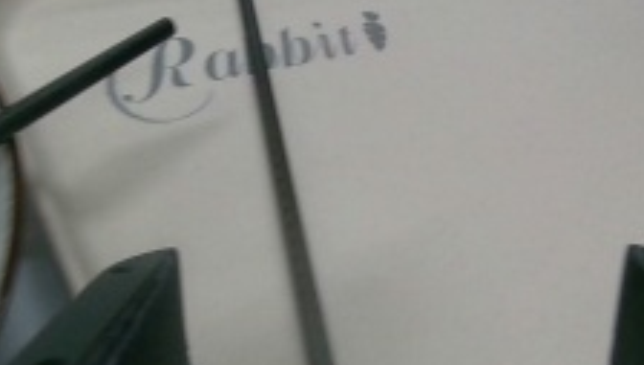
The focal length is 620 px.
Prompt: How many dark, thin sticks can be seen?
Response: There are two dark, thin sticks.

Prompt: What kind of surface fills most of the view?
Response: A pale, cream-beige printed surface

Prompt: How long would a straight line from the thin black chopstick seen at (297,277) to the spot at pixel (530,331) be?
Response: approx. 6.6 cm

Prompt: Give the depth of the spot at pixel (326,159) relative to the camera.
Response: approx. 18.4 cm

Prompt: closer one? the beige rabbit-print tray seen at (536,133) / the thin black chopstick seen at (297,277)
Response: the thin black chopstick

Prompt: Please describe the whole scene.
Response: A pale beige surface with the word "Rabbit" printed in grey fills most of the view. One long dark stick runs down across it through the lettering, and another dark stick comes in from the left edge. Dark gripper fingers show at the lower left and lower right.

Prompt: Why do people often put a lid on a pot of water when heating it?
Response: A lid keeps the heat in, so the water boils sooner.

